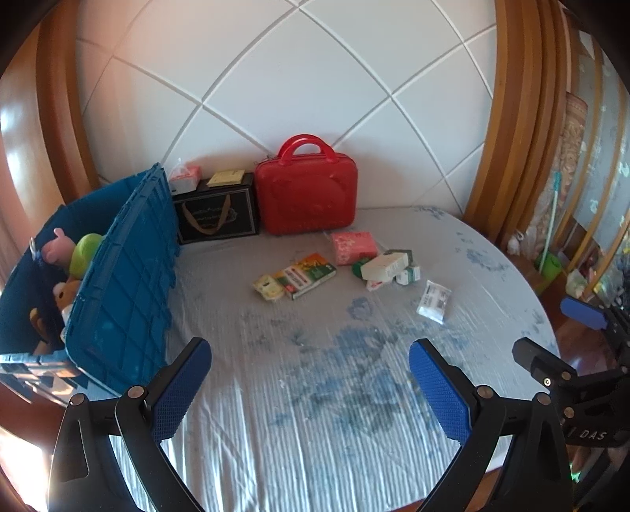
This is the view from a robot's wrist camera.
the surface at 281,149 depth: 64 centimeters
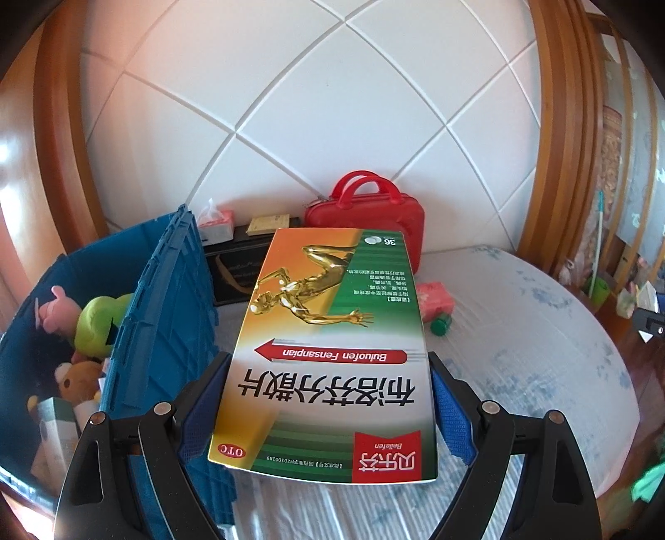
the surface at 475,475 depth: 4 centimeters
